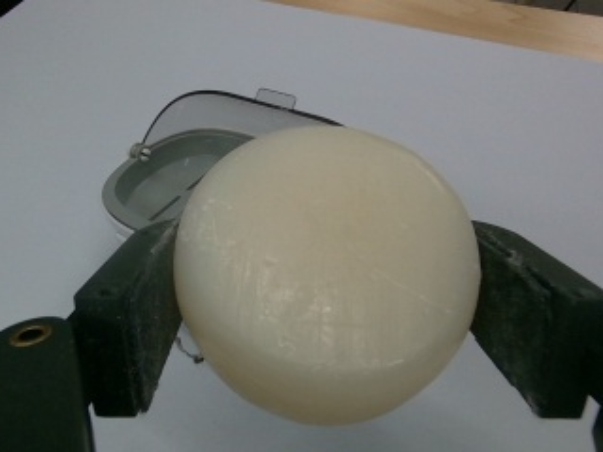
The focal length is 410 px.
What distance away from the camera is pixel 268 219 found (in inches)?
3.23

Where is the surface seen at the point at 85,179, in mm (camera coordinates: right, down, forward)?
(-142, -30, 265)

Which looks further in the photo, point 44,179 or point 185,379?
point 44,179

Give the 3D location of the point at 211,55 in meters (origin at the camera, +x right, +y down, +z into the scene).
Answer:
(-0.072, -0.138, 0.327)

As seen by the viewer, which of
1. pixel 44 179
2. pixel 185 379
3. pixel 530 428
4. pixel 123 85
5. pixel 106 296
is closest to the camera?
pixel 106 296

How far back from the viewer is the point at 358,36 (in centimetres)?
31.9

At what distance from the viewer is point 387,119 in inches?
10.38

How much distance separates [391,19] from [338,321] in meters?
0.374

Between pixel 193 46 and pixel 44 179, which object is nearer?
pixel 44 179

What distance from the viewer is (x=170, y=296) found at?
0.274 feet

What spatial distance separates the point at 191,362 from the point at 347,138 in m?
0.143

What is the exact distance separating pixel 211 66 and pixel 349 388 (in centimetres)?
30.3

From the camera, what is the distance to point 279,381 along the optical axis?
7.2 centimetres

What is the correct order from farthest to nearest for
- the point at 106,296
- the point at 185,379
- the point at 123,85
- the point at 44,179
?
1. the point at 123,85
2. the point at 44,179
3. the point at 185,379
4. the point at 106,296

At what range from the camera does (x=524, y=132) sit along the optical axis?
24.5 centimetres

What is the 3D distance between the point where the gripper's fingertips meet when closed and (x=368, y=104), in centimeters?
18.7

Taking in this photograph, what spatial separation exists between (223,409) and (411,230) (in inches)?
5.34

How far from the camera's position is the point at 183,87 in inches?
12.13

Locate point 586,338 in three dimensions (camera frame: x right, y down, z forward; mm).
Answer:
(47, 18, 68)

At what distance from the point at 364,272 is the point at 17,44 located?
45.3 cm

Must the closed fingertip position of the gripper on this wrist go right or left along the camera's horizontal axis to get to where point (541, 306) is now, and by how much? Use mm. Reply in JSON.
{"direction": "right", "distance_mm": 36}

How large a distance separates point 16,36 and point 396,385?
0.483 metres

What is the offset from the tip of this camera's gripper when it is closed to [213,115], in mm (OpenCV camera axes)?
(-49, -61, 90)

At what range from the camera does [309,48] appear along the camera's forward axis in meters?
0.318

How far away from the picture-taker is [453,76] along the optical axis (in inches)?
11.02

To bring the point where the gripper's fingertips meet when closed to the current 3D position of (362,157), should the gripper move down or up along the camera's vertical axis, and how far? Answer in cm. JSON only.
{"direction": "up", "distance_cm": 2.1}

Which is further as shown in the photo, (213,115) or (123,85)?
(123,85)
